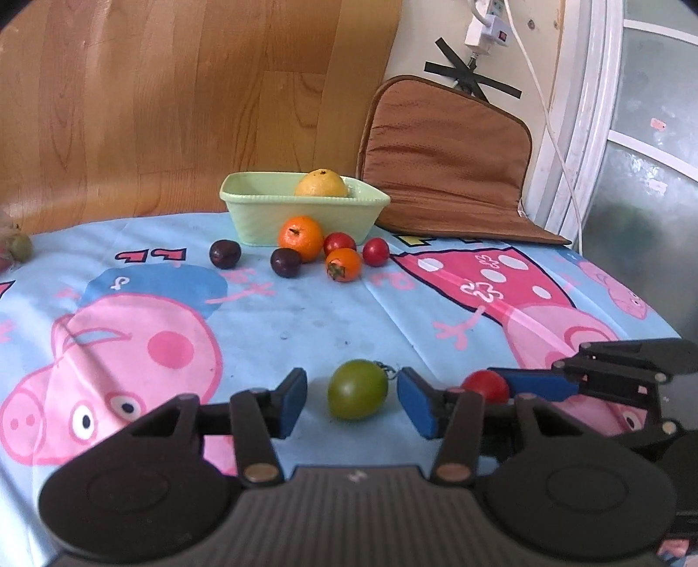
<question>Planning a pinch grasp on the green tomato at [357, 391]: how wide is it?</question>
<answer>0.027 meters</answer>
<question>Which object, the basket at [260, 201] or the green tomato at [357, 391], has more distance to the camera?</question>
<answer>The basket</answer>
